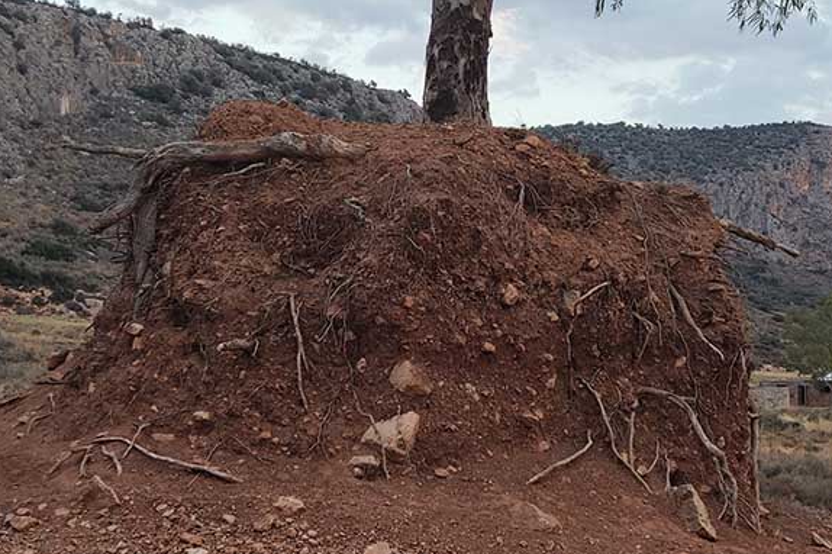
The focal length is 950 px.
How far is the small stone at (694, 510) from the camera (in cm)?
539.8
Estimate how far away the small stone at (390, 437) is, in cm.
492.6
